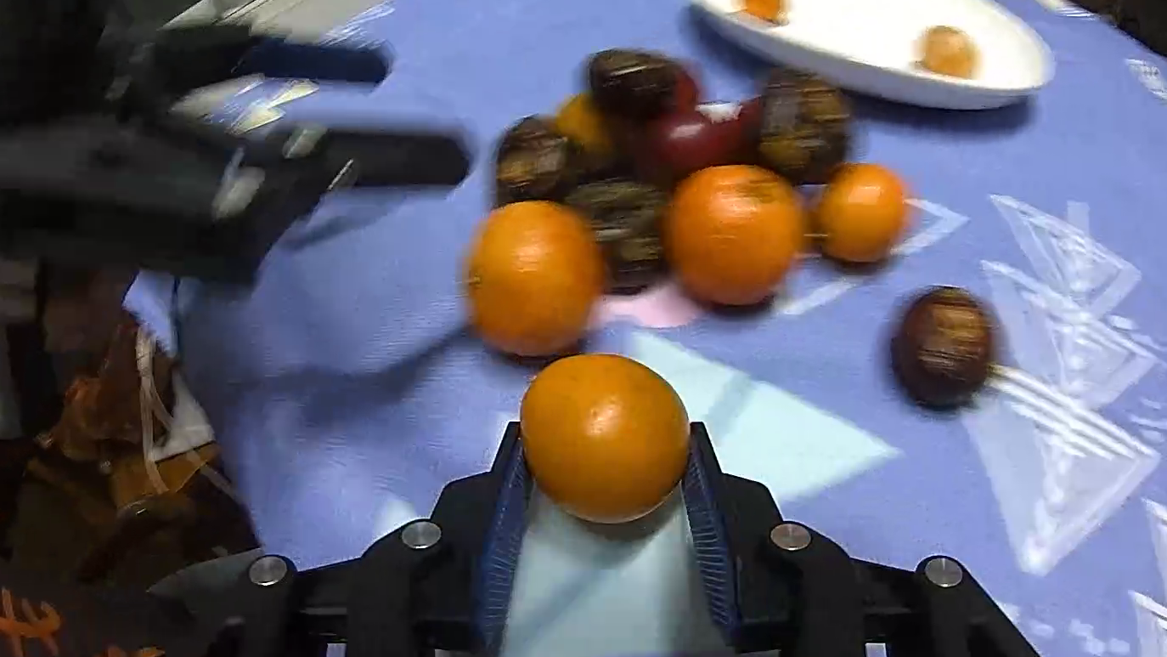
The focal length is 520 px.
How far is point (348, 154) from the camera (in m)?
0.102
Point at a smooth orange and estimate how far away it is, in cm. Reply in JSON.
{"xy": [602, 422], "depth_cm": 10.0}
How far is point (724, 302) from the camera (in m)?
0.165
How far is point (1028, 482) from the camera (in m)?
0.117
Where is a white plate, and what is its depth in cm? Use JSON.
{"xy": [861, 12], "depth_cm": 32.3}
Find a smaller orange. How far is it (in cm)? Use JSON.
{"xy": [861, 207], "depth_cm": 16.2}
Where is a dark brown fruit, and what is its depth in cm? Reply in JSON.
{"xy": [946, 334], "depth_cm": 13.4}
